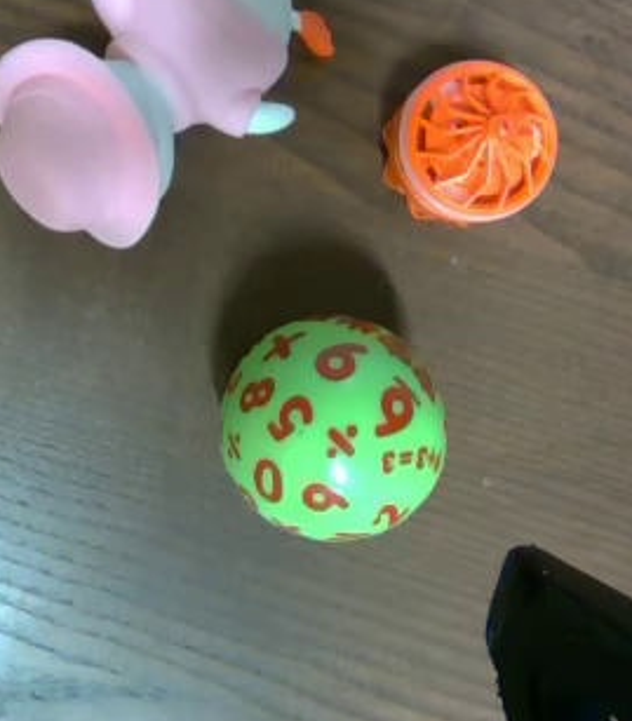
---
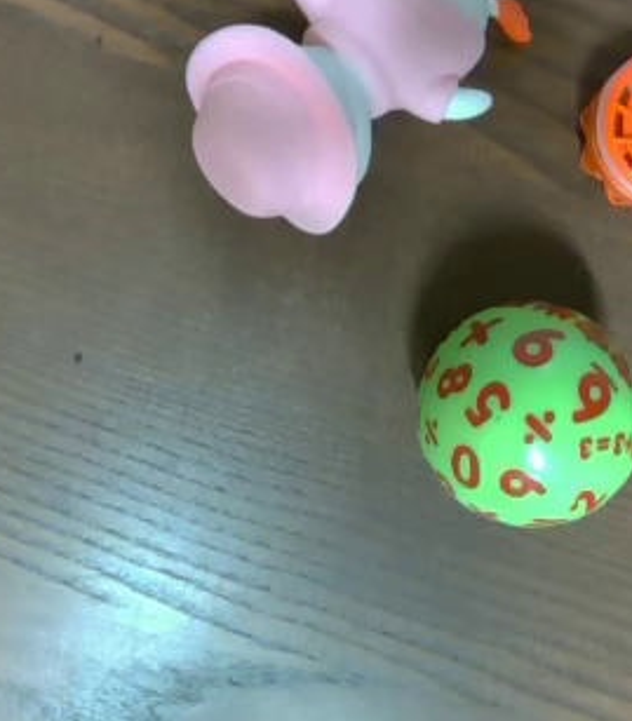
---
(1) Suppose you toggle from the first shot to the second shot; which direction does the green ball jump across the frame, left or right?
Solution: Right
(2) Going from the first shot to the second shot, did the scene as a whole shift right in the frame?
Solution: Yes
